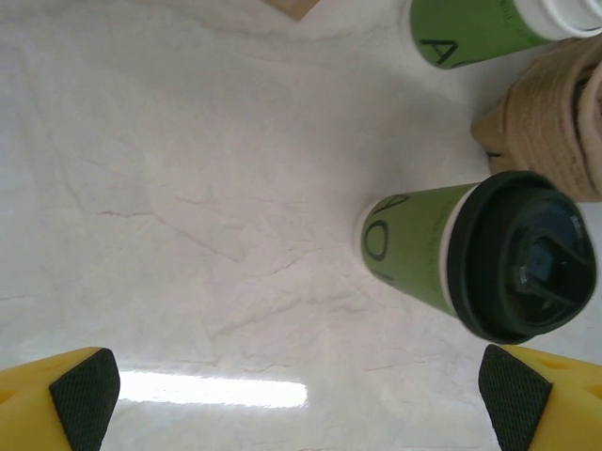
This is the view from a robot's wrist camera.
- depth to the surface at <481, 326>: 173 mm
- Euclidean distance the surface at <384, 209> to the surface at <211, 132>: 122 mm
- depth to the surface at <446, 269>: 175 mm
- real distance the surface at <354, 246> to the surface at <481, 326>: 113 mm
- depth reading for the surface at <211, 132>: 224 mm
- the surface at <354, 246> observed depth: 272 mm
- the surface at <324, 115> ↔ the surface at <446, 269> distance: 136 mm
